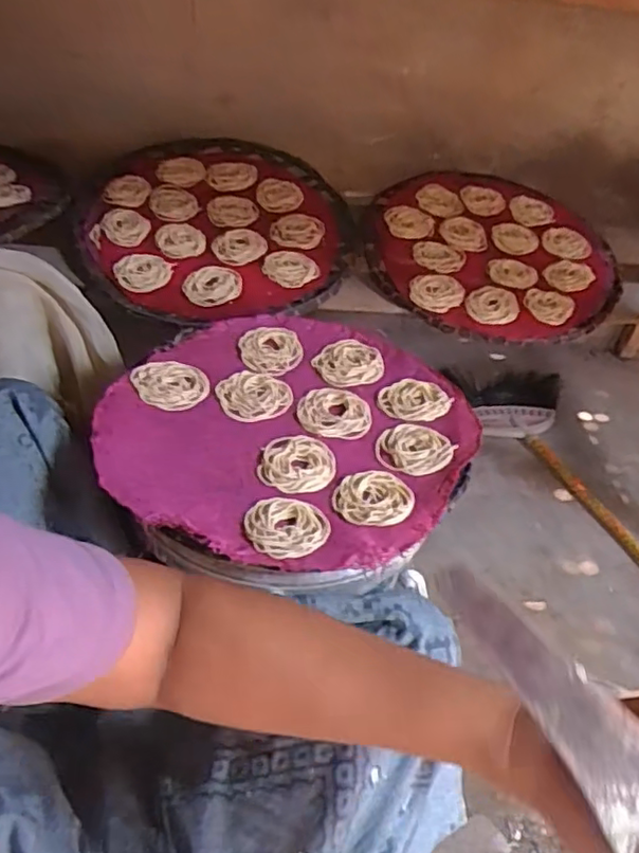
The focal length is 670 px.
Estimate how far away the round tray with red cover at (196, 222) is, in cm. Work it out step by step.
Edge pixels: (75, 232), (351, 232)
Physical size ≈ 39.8 cm
Size in pixels = 351 − 75 = 276 px
Distance = focal length × physical size / size in pixels = 670 × 39.8 / 276 = 96.6 cm
